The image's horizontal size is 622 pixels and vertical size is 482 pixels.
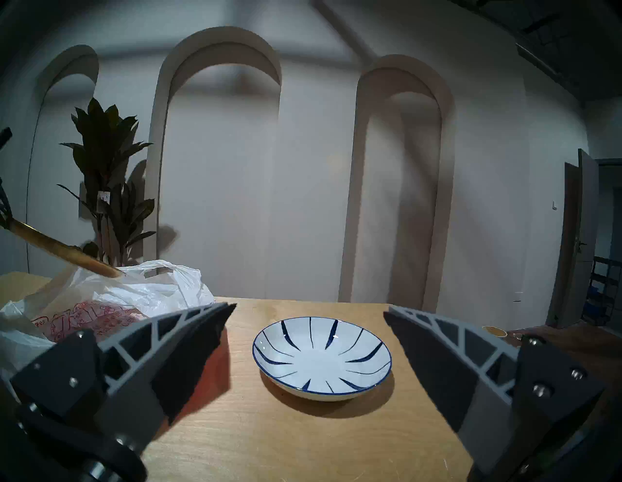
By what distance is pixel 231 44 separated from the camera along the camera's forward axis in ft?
4.96

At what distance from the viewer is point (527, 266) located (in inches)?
74.50

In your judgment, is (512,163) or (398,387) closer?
(398,387)

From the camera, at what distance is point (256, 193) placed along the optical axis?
1671 millimetres

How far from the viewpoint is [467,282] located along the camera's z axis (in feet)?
5.95

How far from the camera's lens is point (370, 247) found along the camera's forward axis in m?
1.87

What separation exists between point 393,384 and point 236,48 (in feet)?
6.88

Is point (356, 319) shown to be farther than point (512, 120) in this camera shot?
No

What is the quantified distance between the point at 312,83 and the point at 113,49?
142.1 cm

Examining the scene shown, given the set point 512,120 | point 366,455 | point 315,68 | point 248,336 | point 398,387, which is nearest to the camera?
point 366,455

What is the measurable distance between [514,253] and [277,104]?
233.2 centimetres

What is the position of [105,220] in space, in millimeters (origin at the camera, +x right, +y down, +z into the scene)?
(-1204, -113, 1256)

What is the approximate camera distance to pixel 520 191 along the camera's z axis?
5.824ft

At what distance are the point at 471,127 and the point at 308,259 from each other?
1.63 meters

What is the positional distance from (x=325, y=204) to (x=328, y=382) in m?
1.36

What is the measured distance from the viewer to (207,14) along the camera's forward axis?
1276 mm

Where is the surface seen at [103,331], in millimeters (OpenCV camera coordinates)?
(-354, 160, 351)

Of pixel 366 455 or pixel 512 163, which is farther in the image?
pixel 512 163

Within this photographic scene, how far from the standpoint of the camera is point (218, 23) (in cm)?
130.3

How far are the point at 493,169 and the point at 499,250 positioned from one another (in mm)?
678

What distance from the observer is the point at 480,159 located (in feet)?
5.57

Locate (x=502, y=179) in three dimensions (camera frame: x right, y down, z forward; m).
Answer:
(1.614, -0.495, 1.741)

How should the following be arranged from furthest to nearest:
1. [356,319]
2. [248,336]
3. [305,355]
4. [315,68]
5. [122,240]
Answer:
[315,68], [122,240], [356,319], [248,336], [305,355]
